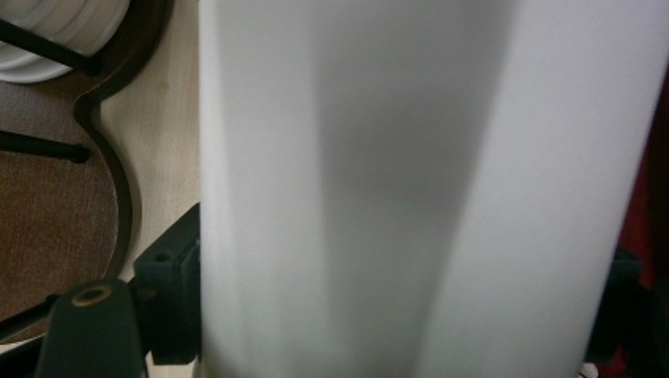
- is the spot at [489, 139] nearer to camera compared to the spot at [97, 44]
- yes
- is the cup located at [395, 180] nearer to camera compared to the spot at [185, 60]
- yes
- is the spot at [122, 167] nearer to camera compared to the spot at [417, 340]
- no
